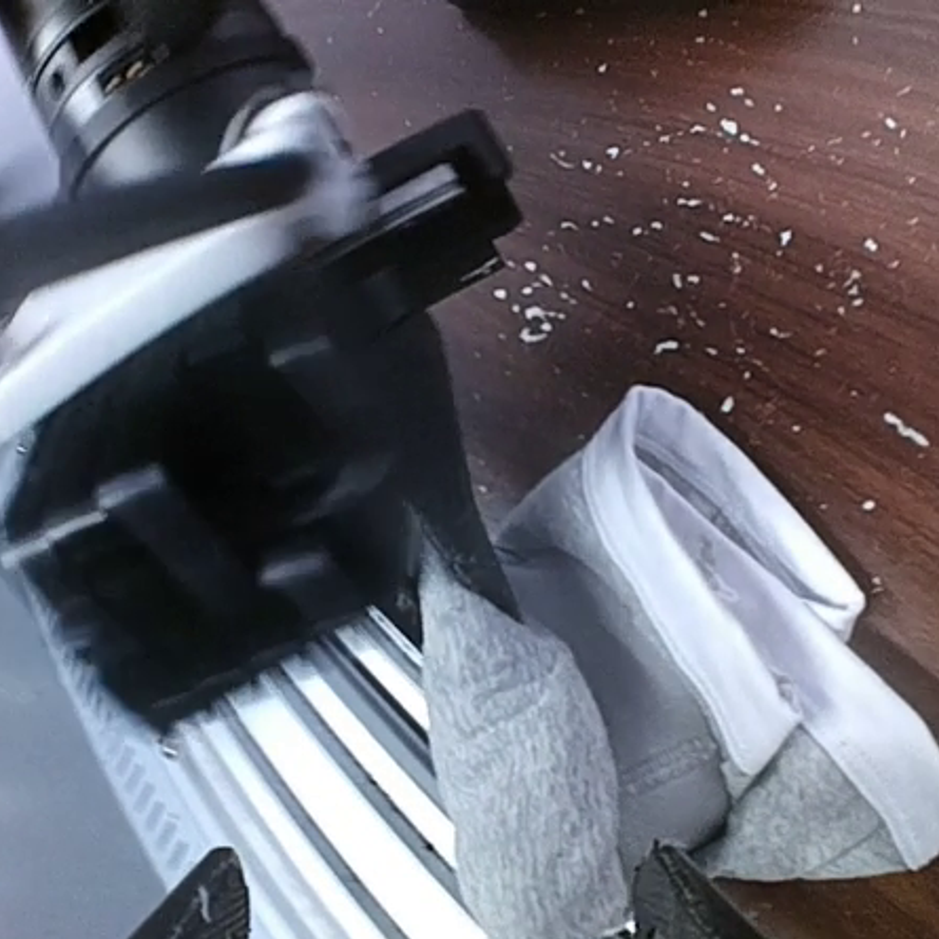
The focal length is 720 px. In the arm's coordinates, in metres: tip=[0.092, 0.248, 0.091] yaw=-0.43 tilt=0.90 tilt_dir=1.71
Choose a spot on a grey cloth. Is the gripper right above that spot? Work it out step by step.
Grey cloth: at (520, 748)
Spot straight below the gripper: (548, 849)
Error right in the picture ≈ -0.007 m
Error up in the picture ≈ 0.019 m
Picture right, in the arm's axes = (cos(yaw), sin(yaw)) = (cos(-0.43), sin(-0.43)) = (0.909, -0.417)
Picture up, in the arm's axes = (-sin(yaw), cos(yaw)) = (0.417, 0.909)
Move = error right × picture right + error up × picture up = -0.007 × (0.909, -0.417) + 0.019 × (0.417, 0.909) = (0.002, 0.020) m
New position = tip + move = (0.092, 0.248) + (0.002, 0.020) = (0.094, 0.268) m
Distance to move = √(0.002² + 0.020²) = 0.02010 m
Lined up (within 0.02 m)? 0.02010 ≥ 0.02, so no
